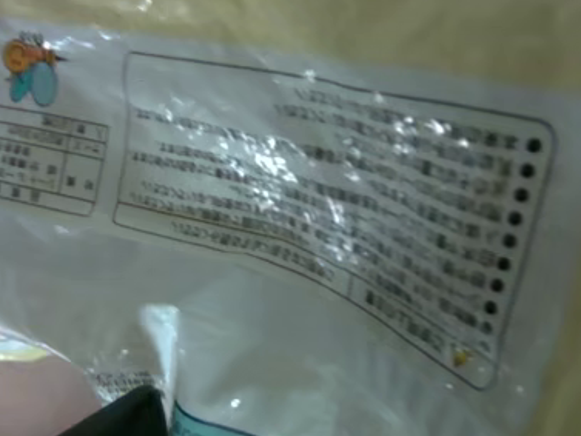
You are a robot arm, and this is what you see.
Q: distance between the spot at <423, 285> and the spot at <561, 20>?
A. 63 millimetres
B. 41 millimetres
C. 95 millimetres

A. 63 millimetres

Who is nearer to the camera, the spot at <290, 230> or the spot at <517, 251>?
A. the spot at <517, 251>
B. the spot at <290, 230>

A. the spot at <517, 251>

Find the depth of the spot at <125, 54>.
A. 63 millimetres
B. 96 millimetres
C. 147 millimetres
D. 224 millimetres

C. 147 millimetres

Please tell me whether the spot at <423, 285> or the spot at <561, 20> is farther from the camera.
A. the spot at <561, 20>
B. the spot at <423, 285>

B. the spot at <423, 285>

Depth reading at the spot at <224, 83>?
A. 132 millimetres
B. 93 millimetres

A. 132 millimetres

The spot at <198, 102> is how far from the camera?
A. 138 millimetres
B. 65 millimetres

A. 138 millimetres

